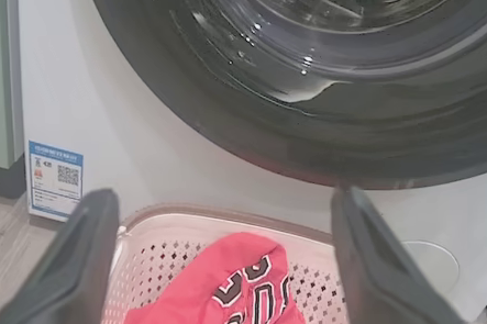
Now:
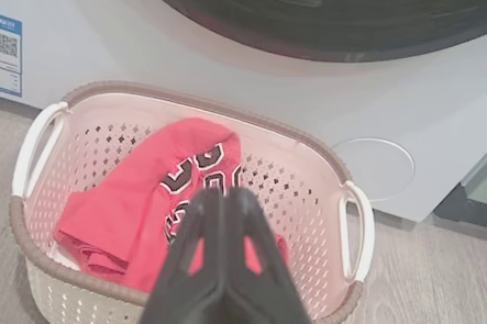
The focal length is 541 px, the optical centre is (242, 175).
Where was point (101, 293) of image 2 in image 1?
out of view
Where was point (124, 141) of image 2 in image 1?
[177, 257]
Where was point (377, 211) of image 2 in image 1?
hidden
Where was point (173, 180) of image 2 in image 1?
[224, 293]
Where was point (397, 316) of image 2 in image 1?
out of view
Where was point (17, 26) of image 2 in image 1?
[78, 159]
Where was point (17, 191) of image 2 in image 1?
hidden
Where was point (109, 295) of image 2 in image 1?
out of view
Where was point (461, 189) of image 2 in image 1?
out of view
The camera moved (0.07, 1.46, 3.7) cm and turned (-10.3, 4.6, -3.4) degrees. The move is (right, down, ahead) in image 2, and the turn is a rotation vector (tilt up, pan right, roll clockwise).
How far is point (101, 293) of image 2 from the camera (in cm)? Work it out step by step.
Same point in image 1: out of view, so can't triangulate
Depth ≈ 39.4 cm
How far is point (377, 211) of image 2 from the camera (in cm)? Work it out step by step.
Same point in image 1: hidden, so can't triangulate
Depth ≈ 74.3 cm
